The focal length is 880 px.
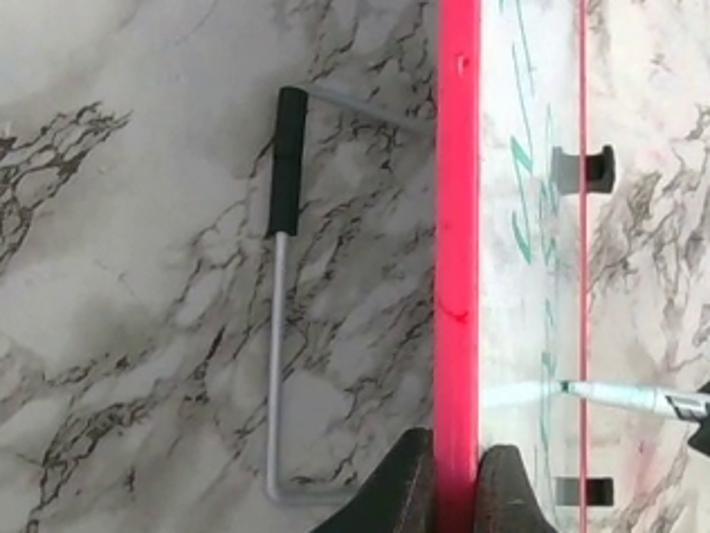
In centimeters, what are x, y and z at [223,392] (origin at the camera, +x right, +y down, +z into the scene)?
(-4.4, 4.3, 30.4)

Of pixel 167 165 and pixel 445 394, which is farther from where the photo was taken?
pixel 167 165

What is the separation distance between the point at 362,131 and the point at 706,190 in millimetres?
265

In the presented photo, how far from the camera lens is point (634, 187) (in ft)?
1.540

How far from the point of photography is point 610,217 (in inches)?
17.83

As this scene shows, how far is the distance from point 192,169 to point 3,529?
126 mm

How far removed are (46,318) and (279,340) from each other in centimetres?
7.9

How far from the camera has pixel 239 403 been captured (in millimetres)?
307

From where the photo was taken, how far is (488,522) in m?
0.102

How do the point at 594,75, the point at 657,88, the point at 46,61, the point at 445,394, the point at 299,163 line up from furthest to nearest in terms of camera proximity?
the point at 657,88 > the point at 594,75 > the point at 299,163 > the point at 46,61 > the point at 445,394

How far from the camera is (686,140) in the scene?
50.9 centimetres

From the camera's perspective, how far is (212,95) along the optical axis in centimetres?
31.7

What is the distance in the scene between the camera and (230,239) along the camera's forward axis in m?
0.314

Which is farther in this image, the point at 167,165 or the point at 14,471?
the point at 167,165

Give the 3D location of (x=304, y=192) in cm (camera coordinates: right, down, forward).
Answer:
(-1.8, -2.7, 33.5)

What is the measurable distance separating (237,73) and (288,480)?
144 mm

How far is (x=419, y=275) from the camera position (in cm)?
36.5

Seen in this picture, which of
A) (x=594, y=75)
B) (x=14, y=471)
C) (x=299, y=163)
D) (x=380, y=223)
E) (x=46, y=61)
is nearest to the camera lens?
(x=14, y=471)

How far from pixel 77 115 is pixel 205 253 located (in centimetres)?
5.7

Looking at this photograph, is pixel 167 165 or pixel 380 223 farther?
pixel 380 223

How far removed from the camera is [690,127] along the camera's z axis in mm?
515

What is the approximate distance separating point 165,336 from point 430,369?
11.5cm

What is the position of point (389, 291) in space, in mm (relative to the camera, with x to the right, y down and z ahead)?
(14, 10, 354)
